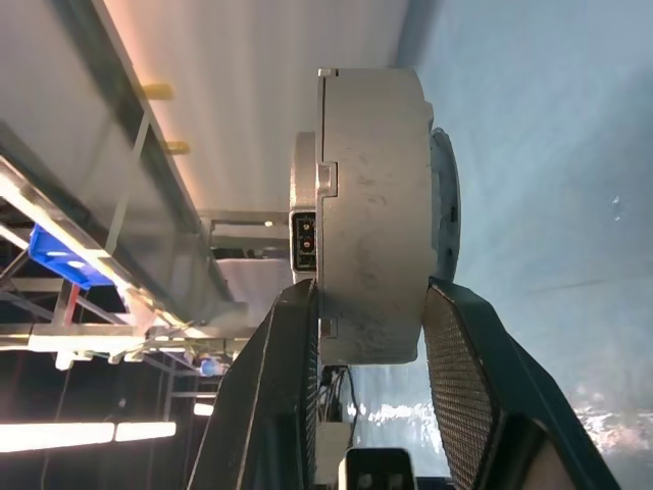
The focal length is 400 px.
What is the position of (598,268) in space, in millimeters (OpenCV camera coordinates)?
(121, 11, 177)

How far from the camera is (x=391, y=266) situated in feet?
0.296

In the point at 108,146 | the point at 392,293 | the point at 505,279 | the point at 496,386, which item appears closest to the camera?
the point at 496,386

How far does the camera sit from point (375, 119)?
9.5cm

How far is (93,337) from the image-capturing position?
887 millimetres

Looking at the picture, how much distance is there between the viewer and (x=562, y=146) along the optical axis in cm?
20.8

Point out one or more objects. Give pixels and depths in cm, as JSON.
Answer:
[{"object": "motor housing", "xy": [366, 204], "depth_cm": 8.9}]

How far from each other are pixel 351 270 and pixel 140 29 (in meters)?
0.634

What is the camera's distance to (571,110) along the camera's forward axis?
0.662ft

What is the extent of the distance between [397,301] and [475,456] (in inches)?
1.45

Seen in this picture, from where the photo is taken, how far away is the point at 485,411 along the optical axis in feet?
0.203

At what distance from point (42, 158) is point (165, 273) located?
1.499ft

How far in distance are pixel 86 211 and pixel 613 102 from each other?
51.1 centimetres

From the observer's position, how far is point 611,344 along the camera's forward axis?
166mm

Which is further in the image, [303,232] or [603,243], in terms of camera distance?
[603,243]

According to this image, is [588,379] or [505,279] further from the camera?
[505,279]

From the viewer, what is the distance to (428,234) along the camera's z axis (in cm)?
8.9

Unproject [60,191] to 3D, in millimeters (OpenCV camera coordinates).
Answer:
(-282, -56, 429)
